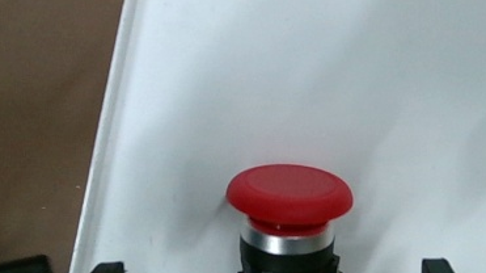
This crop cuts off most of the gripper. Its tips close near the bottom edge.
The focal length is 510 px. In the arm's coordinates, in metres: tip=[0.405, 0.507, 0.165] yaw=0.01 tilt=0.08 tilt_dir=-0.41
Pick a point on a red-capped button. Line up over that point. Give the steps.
Red-capped button: pixel (284, 197)
Where the gripper would land: (273, 269)
Offset right in the image ≈ 0.004 m
Offset up in the image ≈ 0.027 m
Image right, in the arm's axes = (cos(yaw), sin(yaw)) = (cos(0.01), sin(0.01)) = (1.000, 0.010)
Image up, in the arm's axes = (-sin(yaw), cos(yaw)) = (-0.010, 1.000)
Move = offset right * image right + offset up * image up = 0.004 * (1.000, 0.010) + 0.027 * (-0.010, 1.000) = (0.004, 0.027) m
Target = tip + move = (0.405, 0.507) + (0.004, 0.027) = (0.409, 0.534) m
Distance to move = sqrt(0.004^2 + 0.027^2) = 0.027 m
Already lined up (within 0.02 m)? 0.027 >= 0.02, so no
